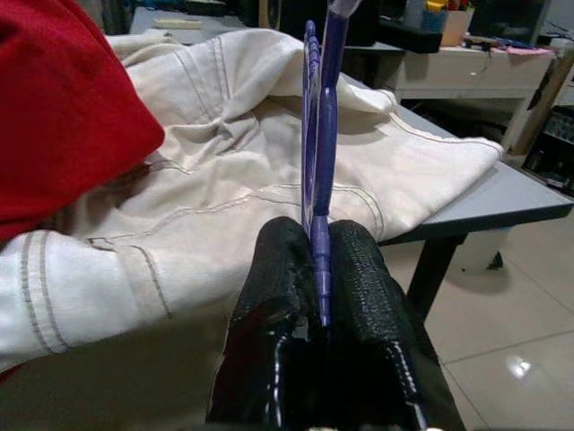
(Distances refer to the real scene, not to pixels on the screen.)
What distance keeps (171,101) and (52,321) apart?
0.21 m

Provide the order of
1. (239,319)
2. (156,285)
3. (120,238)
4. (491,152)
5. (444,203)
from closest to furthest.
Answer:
1. (239,319)
2. (156,285)
3. (120,238)
4. (444,203)
5. (491,152)

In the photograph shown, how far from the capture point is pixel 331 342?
67mm

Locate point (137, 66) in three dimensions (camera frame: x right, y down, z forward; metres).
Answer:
(-0.138, -0.138, 0.354)

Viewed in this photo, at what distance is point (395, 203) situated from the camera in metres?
0.24

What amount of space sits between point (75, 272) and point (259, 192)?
13.9cm

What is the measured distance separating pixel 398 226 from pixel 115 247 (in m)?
0.17

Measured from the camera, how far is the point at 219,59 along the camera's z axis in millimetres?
316

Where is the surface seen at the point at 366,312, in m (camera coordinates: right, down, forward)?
(0.015, 0.017, 0.061)

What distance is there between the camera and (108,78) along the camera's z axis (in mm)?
219

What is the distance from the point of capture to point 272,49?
0.31 metres

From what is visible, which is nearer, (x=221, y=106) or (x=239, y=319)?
(x=239, y=319)

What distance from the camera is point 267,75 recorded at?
29.8 cm

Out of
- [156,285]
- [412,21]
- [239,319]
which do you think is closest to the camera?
[239,319]

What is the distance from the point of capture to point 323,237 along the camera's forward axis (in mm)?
84

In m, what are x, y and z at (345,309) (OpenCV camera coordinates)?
(0.012, 0.018, 0.064)

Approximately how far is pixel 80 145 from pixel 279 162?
14.0cm

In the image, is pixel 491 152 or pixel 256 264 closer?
pixel 256 264

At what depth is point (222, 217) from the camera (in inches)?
9.27

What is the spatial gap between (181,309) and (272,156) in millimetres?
155

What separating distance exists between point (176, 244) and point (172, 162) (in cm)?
8.5

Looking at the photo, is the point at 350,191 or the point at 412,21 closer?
the point at 350,191

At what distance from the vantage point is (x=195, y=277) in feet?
0.55
